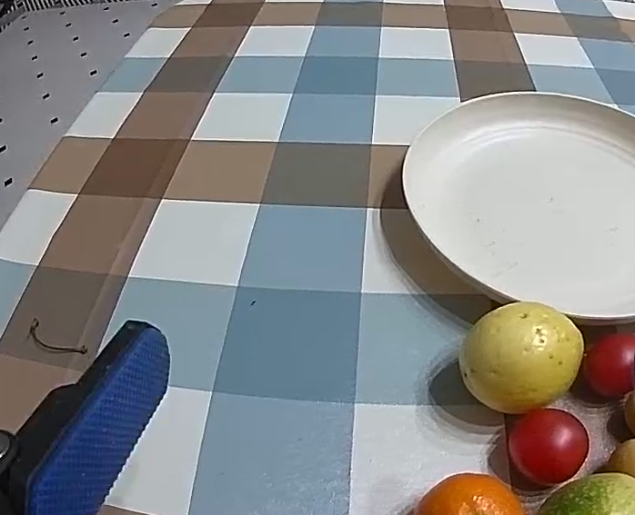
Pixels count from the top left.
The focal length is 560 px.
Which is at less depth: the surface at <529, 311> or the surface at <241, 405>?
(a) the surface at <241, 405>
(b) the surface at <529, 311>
b
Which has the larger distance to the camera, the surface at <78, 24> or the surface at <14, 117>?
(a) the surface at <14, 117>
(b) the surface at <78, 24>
b
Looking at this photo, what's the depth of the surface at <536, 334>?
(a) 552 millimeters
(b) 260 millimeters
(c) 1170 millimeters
b
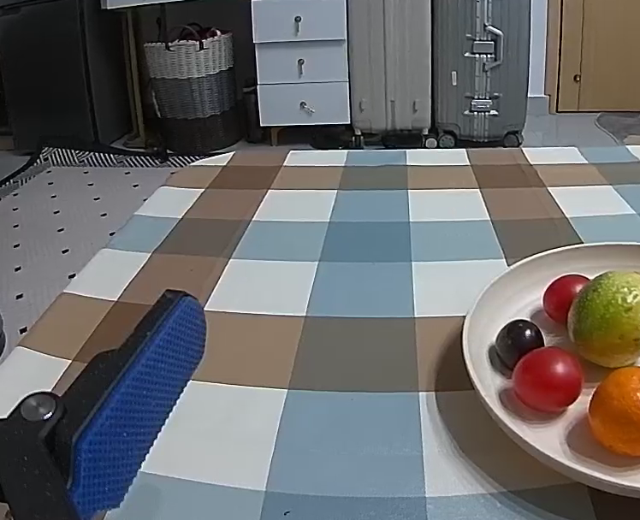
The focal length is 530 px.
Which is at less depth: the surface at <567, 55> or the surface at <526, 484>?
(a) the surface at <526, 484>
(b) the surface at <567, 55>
a
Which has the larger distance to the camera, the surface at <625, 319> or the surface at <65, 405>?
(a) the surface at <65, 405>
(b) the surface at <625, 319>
b
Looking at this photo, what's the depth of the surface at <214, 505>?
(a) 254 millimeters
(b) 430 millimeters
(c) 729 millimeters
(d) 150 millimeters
a
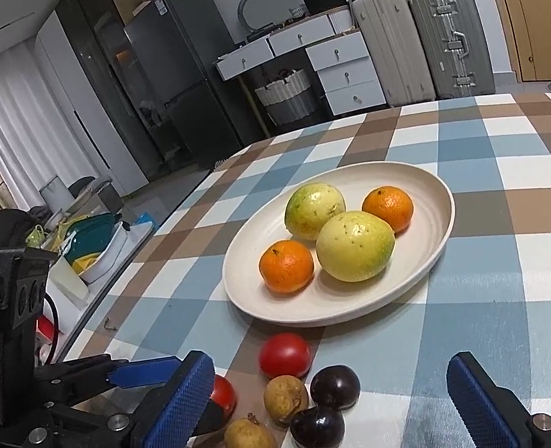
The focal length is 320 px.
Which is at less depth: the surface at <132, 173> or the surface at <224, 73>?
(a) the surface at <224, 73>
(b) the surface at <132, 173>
a
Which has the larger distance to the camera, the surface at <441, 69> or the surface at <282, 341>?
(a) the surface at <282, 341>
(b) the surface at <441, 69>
b
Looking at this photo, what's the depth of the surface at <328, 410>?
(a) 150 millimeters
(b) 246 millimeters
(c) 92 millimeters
a
